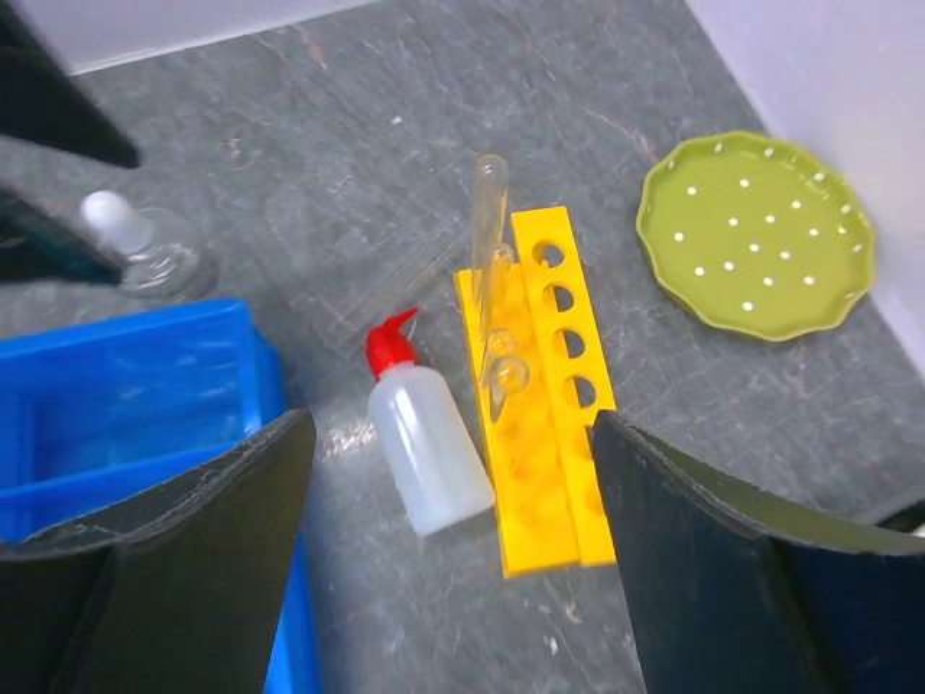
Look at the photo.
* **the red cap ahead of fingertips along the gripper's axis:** 181 mm
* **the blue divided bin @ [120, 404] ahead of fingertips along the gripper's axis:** 164 mm
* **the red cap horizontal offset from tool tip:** Left: 46 mm
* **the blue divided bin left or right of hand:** Left
